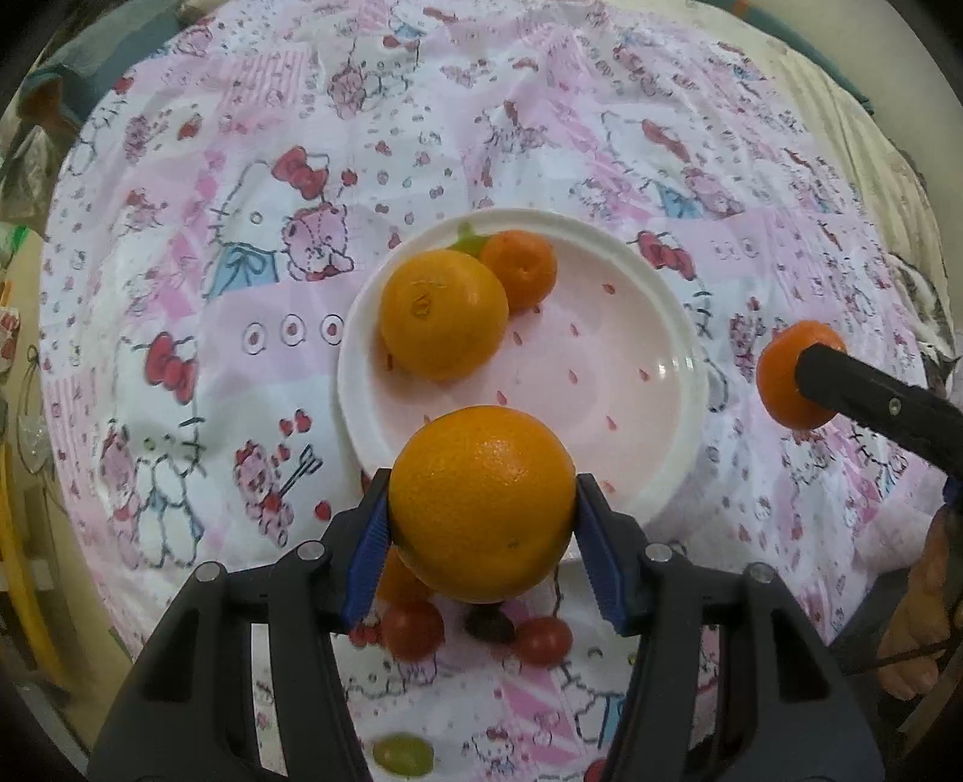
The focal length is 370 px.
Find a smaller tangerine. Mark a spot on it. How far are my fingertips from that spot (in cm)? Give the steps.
Where the fingertips would meet: pixel (483, 483), depth ≈ 13.1 cm
Smaller tangerine: pixel (519, 269), depth ≈ 19.0 cm
Forward = object depth − fingertip depth = 19.0 − 13.1 = 5.9 cm
Right of the fingertips ≈ 1.9 cm
Down from the fingertips ≈ -9.7 cm
Straight-line distance = √(forward² + right² + down²) = √(5.9² + 1.9² + (-9.7)²) = 11.5 cm
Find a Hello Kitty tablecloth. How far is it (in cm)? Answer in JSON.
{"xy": [181, 361], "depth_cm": 15.6}
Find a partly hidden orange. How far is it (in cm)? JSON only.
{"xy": [398, 581], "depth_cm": 13.9}
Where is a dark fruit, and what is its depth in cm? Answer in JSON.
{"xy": [489, 626], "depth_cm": 15.4}
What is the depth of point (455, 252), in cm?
17.0
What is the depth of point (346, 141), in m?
0.218
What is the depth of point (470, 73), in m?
0.259
